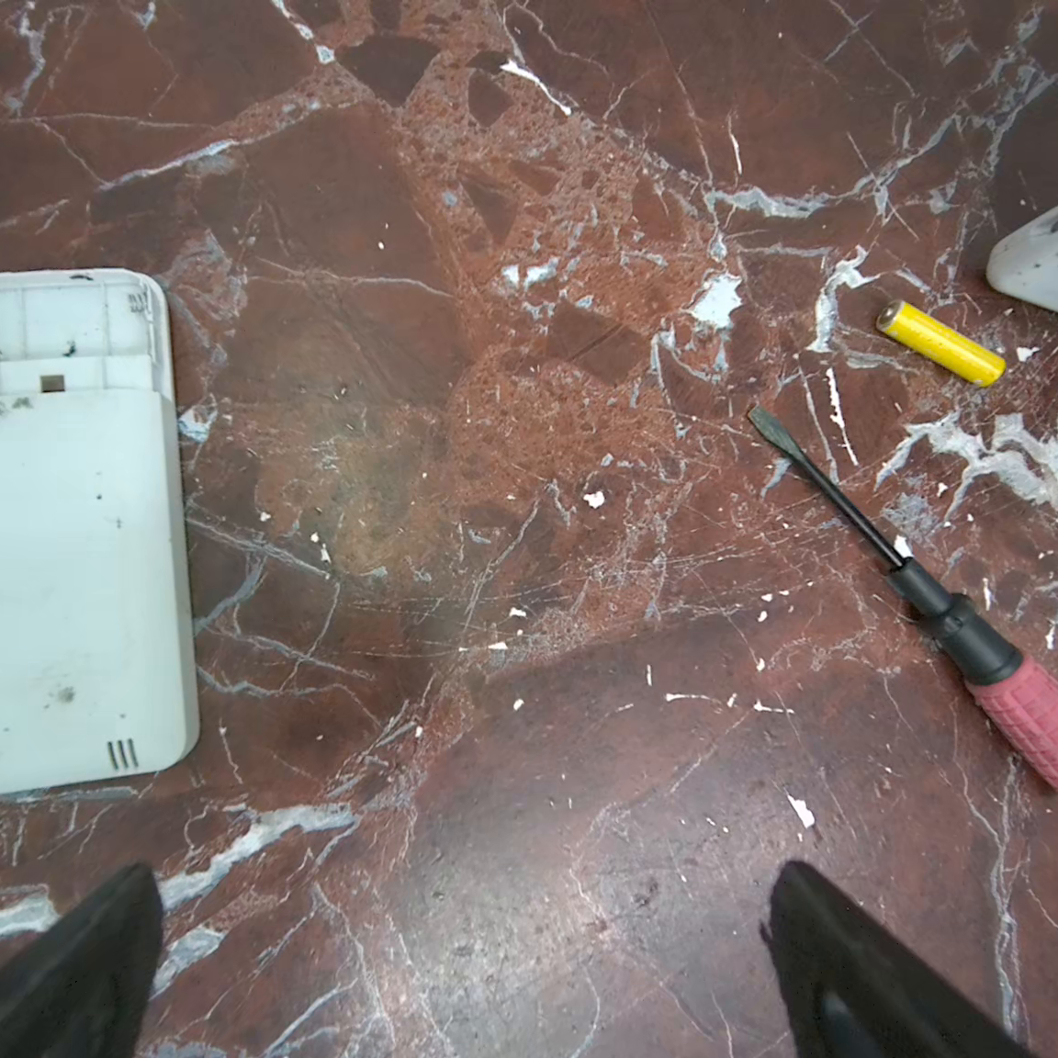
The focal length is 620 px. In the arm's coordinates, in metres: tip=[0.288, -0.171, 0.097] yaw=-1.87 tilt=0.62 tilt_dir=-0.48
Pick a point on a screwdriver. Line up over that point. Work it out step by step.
Screwdriver: at (1034, 709)
Where the gripper would land: (419, 779)
Offset right in the image ~ 0.189 m
Offset up in the image ~ 0.019 m
Image right, in the arm's axes = (cos(yaw), sin(yaw)) = (cos(-1.87), sin(-1.87)) = (-0.295, -0.956)
Image up, in the arm's axes = (-sin(yaw), cos(yaw)) = (0.956, -0.295)
Move = offset right * image right + offset up * image up = 0.189 * (-0.295, -0.956) + 0.019 * (0.956, -0.295) = (-0.038, -0.186) m
New position = tip + move = (0.288, -0.171) + (-0.038, -0.186) = (0.250, -0.357) m
Distance to move = sqrt((-0.038)**2 + (-0.186)**2) = 0.190 m
Lined up before the move (within 0.02 m)? 0.190 >= 0.02, so no
